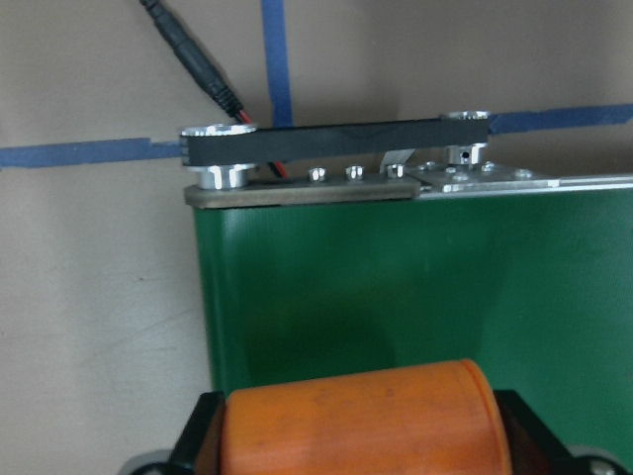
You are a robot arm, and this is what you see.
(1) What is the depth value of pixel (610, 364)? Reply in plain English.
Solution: I'd say 19.2 cm.
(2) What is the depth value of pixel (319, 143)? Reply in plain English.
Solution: I'd say 16.2 cm.
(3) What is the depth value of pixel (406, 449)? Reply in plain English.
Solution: I'd say 13.0 cm.
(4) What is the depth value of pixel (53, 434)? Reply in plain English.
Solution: I'd say 25.3 cm.
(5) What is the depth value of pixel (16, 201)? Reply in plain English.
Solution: I'd say 21.6 cm.
